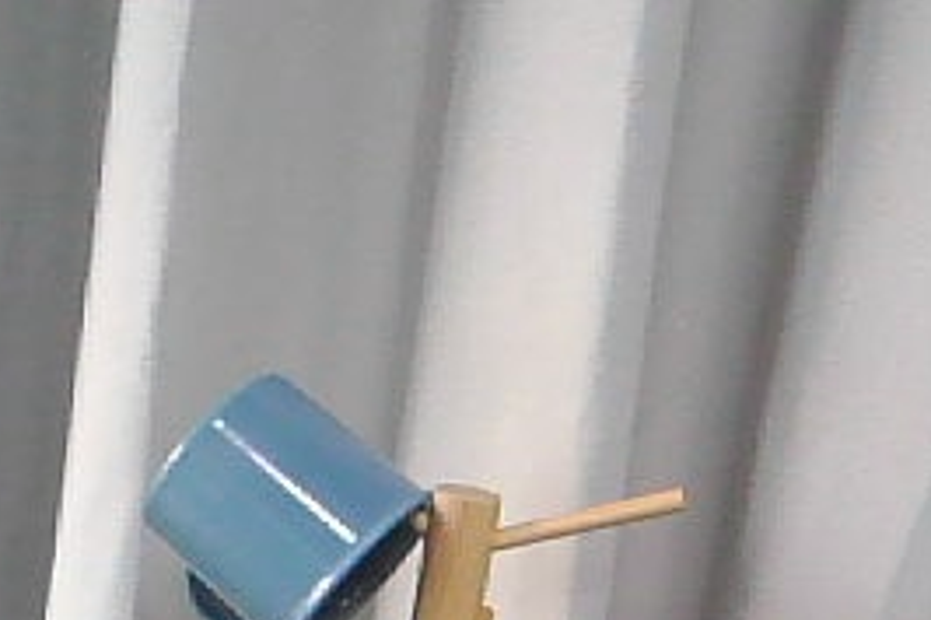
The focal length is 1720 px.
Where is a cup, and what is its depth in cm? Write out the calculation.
Position in the image: (285, 516)
Endpoints: (191, 439), (362, 599)
Apparent span = √((362 − 191)² + (599 − 439)²) = 234 px
True span ≈ 7.3 cm
Distance from the camera = focal length × true span ÷ apparent span = 1720 × 7.3 ÷ 234 = 53.7 cm
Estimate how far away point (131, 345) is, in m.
0.66
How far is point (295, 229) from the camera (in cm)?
67.1
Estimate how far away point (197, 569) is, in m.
0.56
